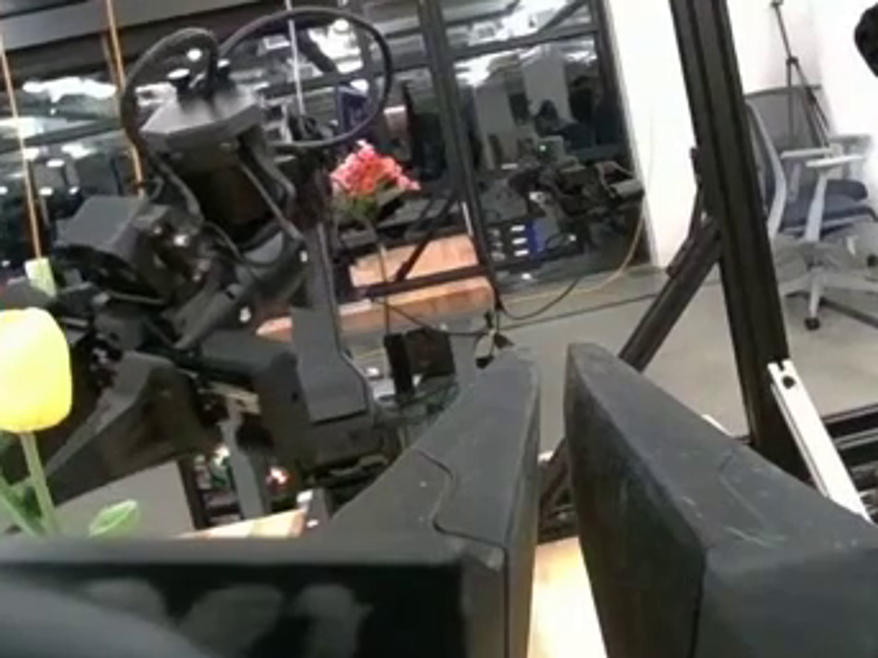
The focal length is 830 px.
Which direction in the picture, right or left, would the green stem at (29, 439) travel if it were pushed directly away from the gripper?
Answer: left
Which gripper side, left or right, should face the green stem at (29, 439) for a sideways push, as the camera sees it?
Answer: left
